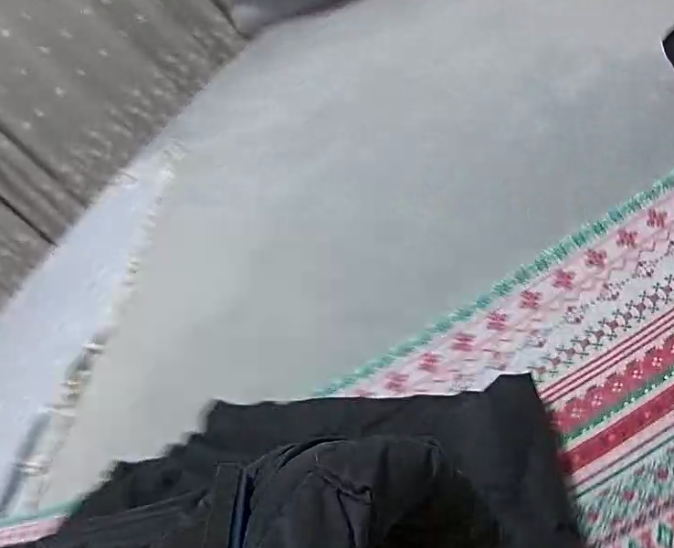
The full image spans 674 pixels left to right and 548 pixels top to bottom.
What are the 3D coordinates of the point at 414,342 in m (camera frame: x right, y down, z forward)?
(0.059, 0.051, 0.420)

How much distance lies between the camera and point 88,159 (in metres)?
2.185

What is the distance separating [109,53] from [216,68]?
52.7 centimetres

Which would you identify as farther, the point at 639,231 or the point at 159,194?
the point at 159,194

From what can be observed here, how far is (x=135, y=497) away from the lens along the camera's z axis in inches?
17.26

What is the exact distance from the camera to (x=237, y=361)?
0.531 m

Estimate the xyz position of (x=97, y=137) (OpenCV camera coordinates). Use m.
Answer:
(-1.001, -0.603, 2.197)

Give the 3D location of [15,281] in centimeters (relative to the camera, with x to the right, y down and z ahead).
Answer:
(-132.4, 0.7, 206.0)

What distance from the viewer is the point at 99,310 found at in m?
0.833

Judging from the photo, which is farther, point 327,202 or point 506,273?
point 327,202

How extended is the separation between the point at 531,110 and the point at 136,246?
68.1 centimetres

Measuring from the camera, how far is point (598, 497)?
10.31 inches

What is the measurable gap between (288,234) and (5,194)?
187.3 centimetres

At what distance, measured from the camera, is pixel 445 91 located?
0.664m

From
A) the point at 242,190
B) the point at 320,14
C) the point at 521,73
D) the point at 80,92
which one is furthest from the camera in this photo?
the point at 80,92

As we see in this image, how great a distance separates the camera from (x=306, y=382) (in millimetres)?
456

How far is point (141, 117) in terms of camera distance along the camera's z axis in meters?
2.305

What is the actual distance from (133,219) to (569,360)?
905mm

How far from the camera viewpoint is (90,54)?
6.903 ft

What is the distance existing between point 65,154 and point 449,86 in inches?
76.48

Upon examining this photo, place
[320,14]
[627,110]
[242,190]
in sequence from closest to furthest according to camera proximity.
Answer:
[627,110] → [242,190] → [320,14]

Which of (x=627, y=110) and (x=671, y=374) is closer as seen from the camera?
(x=671, y=374)

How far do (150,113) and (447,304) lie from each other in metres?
2.230
